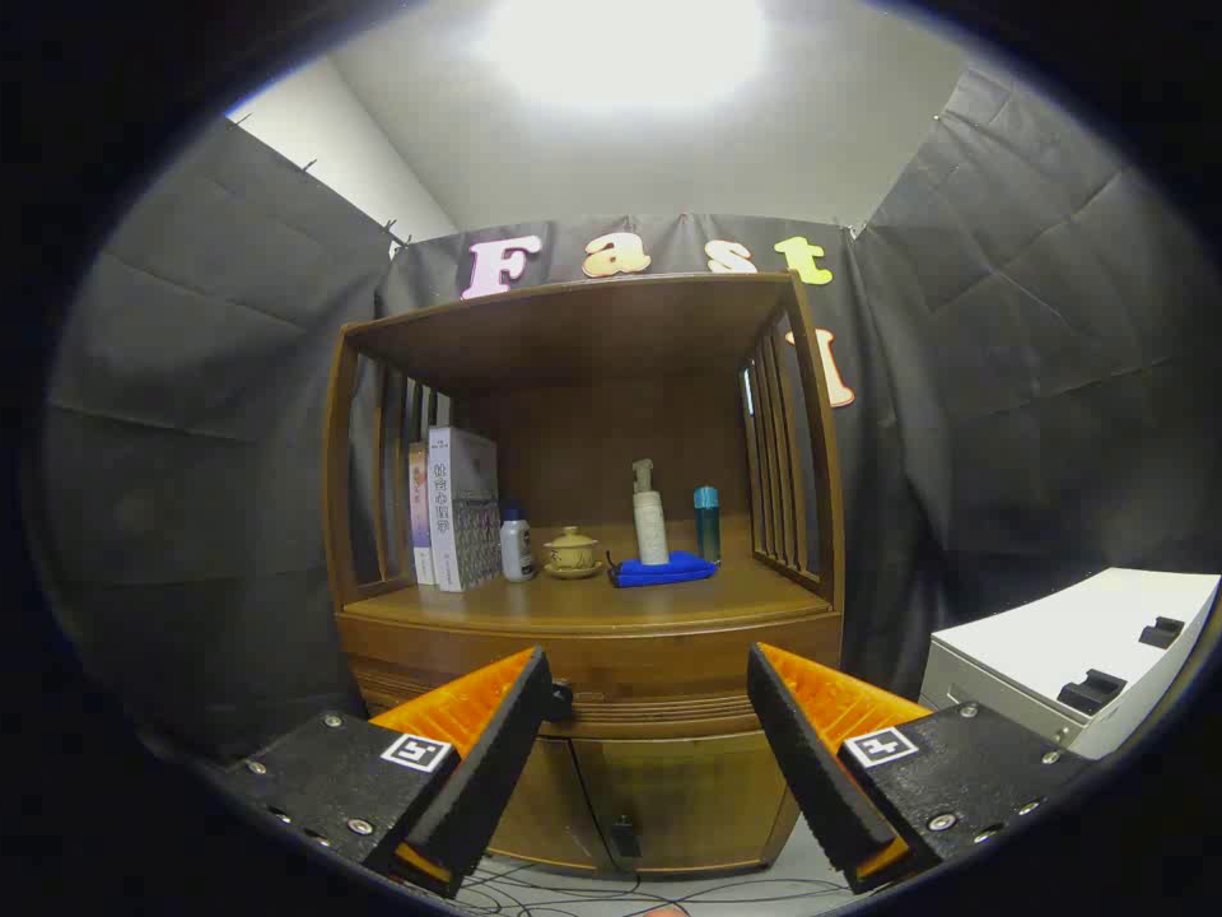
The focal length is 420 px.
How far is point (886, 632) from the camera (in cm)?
106.4
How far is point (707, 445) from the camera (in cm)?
70.6
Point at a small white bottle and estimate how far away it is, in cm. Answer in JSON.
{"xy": [647, 501], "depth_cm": 61.9}
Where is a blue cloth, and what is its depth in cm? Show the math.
Location: (686, 568)
Edge pixels: (611, 574), (708, 562)
Size in the image = √((708 − 611)² + (574 − 562)²) = 98 px
True size ≈ 12.9 cm
Distance = focal length × true size ÷ size in the image = 420 × 12.9 ÷ 98 = 55.3 cm
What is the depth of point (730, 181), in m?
2.06
